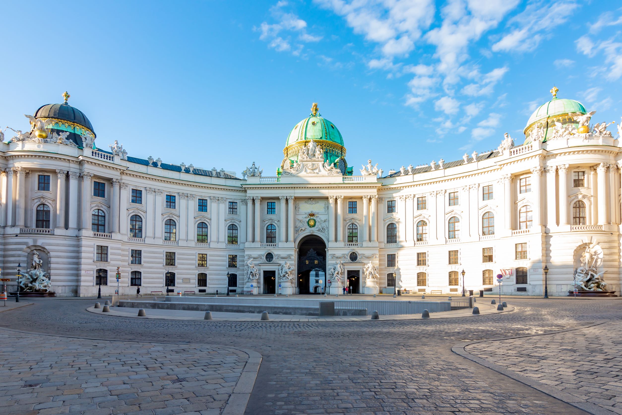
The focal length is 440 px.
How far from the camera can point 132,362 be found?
10172 mm

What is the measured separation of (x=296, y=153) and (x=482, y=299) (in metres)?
39.7

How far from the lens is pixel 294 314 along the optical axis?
2533cm

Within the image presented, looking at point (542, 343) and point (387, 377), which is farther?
point (542, 343)

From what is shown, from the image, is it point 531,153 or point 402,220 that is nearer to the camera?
point 531,153

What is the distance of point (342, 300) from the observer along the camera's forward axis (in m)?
32.0

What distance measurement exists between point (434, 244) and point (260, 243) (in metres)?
23.8

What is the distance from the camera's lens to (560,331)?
55.6ft

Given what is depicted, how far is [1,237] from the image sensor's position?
46875 mm

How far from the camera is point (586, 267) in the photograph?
44.9m

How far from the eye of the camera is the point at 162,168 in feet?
195

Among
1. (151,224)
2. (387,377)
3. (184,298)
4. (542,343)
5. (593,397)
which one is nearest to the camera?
(593,397)

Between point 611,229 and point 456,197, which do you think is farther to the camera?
point 456,197

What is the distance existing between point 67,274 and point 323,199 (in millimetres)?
33208

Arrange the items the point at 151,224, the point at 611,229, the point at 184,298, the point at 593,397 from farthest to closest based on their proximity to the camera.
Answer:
the point at 151,224 > the point at 611,229 > the point at 184,298 > the point at 593,397

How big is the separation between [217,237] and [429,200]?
98.1 feet

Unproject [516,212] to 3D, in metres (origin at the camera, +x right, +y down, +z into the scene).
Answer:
(23.98, 0.53, 50.91)

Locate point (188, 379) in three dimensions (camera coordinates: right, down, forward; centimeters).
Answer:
(-241, 336, 856)

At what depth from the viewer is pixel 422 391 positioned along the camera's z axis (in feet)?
26.1

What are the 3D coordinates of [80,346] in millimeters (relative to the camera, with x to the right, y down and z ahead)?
(-6658, 4016, 12641)

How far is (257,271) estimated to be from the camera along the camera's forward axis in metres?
59.4

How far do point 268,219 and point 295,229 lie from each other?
13.5 feet

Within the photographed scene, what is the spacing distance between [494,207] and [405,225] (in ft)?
40.3
